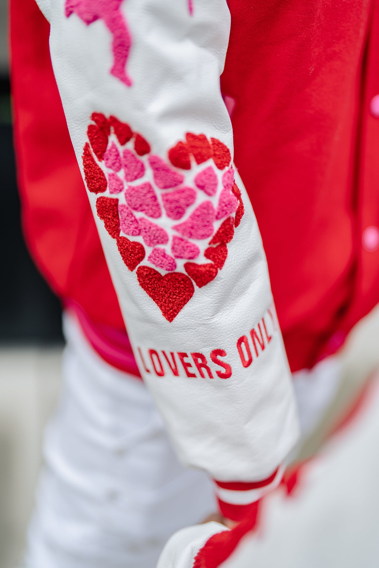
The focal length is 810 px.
1. What's the z-distance of the red and white striped cuff seen at (244, 495) from the camera in inches? Answer in a sentence.
In this image, the depth of the red and white striped cuff seen at (244, 495) is roughly 29.5 in.
2. Which is the more faraway one, the spot at pixel (199, 77) or the spot at pixel (48, 137)? Answer in a sentence.
Between the spot at pixel (199, 77) and the spot at pixel (48, 137), the greater distance from the camera belongs to the spot at pixel (48, 137).
3. Is the spot at pixel (92, 463) further away from the camera than the red embroidered heart seen at (166, 289)?
yes
4. Give me the depth of the spot at pixel (221, 12). I need it in inches. Answer in a sentence.
From the lens, the spot at pixel (221, 12) is about 24.0 in away.
5. What's the spatial distance between the red and white striped cuff seen at (244, 495) and the red embroidered heart seen at (166, 289) in inches? Answer in a sentence.
The distance separating the red and white striped cuff seen at (244, 495) and the red embroidered heart seen at (166, 289) is roughly 8.8 in.
